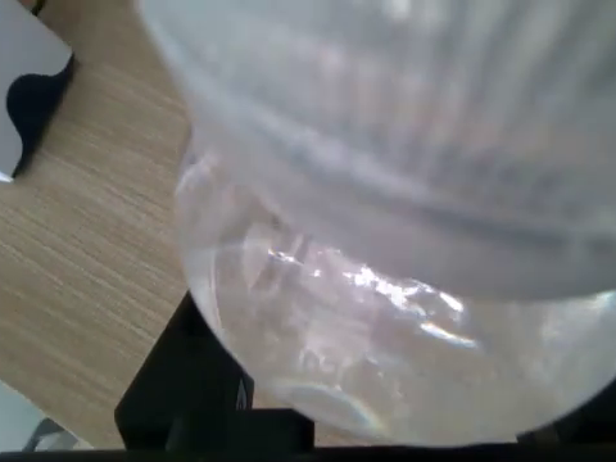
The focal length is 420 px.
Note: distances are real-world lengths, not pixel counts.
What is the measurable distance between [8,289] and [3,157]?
8.8 cm

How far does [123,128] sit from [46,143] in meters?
0.06

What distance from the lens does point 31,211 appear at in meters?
0.29

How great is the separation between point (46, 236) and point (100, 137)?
7.6 cm

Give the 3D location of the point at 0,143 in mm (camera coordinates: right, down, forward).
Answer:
(-201, -58, 282)

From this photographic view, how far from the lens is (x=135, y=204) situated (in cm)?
27.8

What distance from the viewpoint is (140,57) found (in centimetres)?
32.1

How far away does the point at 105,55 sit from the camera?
1.071 ft

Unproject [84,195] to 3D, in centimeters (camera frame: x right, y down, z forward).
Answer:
(-15.0, -2.4, 28.6)

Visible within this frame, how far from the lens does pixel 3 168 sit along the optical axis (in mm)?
288

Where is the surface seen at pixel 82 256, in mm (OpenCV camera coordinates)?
(-143, 16, 272)

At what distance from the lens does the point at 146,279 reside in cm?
26.0

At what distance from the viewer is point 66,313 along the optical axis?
261 mm

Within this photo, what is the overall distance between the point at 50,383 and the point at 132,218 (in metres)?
0.11

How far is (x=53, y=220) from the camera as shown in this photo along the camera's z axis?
0.931 feet

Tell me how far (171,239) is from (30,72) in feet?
0.51

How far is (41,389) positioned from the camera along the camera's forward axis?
0.25 m

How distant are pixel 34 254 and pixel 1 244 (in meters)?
0.03
